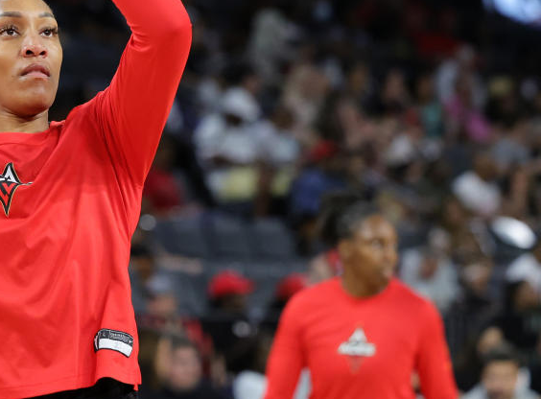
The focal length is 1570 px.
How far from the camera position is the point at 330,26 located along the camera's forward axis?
58.2 feet

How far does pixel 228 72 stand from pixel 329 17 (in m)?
3.53

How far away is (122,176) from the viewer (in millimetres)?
3581

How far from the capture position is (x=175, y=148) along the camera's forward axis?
44.7 ft

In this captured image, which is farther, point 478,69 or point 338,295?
point 478,69

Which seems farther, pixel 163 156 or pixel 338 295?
pixel 163 156

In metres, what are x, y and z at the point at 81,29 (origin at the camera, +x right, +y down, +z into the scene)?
(-1.83, -1.64, 15.07)

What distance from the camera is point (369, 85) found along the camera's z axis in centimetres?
1658

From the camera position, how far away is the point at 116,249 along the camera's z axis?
3484 millimetres

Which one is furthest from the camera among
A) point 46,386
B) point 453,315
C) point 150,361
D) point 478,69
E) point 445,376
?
point 478,69

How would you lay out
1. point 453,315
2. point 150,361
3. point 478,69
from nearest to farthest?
1. point 150,361
2. point 453,315
3. point 478,69

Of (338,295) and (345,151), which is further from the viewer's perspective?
(345,151)

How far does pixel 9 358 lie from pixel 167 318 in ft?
20.9

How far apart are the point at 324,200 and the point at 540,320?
4.52 meters

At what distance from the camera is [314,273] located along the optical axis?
34.1ft

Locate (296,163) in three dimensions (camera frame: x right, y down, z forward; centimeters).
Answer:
(24, -33, 1431)

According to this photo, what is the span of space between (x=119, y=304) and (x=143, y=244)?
806 cm

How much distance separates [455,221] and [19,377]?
10.1 meters

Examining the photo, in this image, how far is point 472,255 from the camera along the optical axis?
41.9ft

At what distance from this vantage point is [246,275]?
41.4 ft

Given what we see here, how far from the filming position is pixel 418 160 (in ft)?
49.4

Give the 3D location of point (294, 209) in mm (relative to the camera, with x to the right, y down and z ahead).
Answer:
(202, 86, 13545)

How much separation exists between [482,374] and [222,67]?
680 cm
